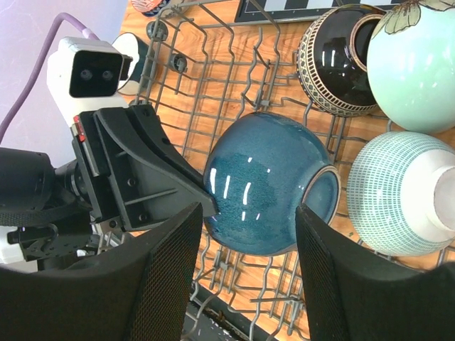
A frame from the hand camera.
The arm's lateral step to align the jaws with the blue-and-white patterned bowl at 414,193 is 11.8 cm to the right.
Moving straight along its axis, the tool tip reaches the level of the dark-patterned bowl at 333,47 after 17.7 cm.
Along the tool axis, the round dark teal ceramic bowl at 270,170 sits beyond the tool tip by 5.2 cm.
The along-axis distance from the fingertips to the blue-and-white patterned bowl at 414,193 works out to 4.8 cm.
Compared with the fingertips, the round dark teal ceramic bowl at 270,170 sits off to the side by 1.3 cm to the right.
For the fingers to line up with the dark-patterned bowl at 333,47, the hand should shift 7.0 cm to the right.
